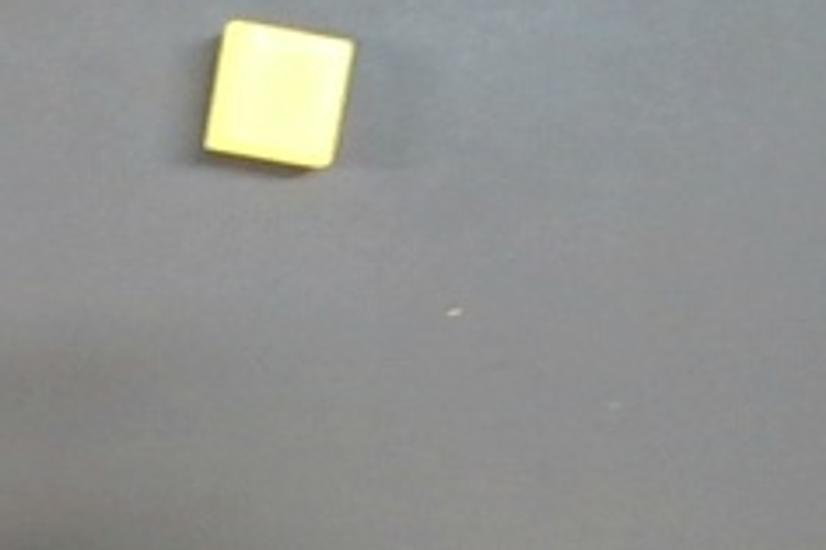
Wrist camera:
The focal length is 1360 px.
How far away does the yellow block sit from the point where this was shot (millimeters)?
Approximately 524 mm.
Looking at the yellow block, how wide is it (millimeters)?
Approximately 50 mm.
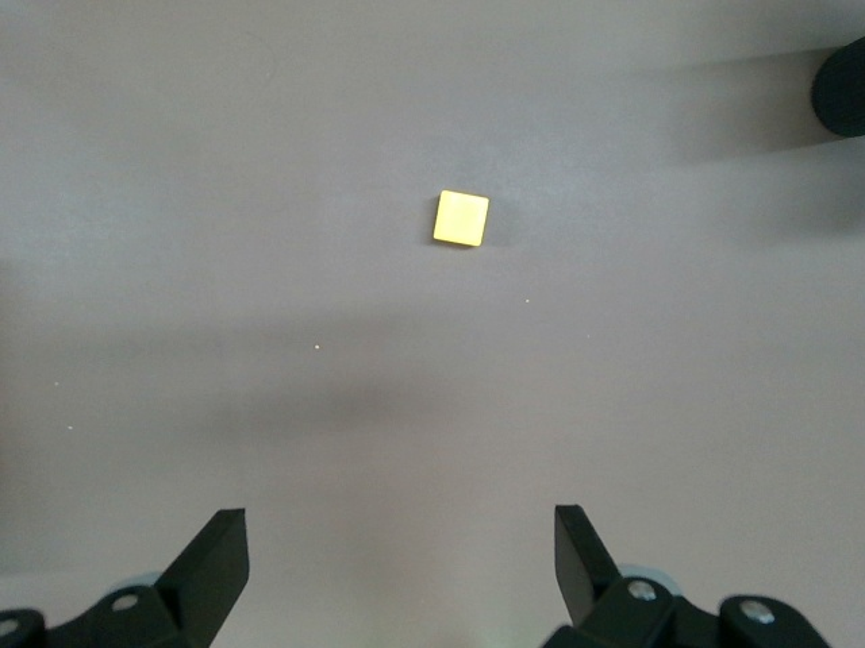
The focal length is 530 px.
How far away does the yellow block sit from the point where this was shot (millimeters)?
Approximately 538 mm.
